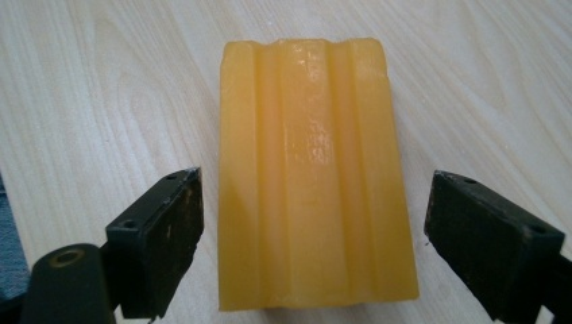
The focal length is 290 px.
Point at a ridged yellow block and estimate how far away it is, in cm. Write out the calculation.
Pixel: (316, 250)
Endpoints: (308, 39), (319, 305)
Size in pixels = √((319 − 308)² + (305 − 39)²) = 266 px
Physical size ≈ 10.6 cm
Distance = focal length × physical size ÷ size in pixels = 290 × 10.6 ÷ 266 = 11.6 cm
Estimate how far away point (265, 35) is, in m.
0.162
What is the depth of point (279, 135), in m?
0.118
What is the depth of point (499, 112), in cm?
15.3
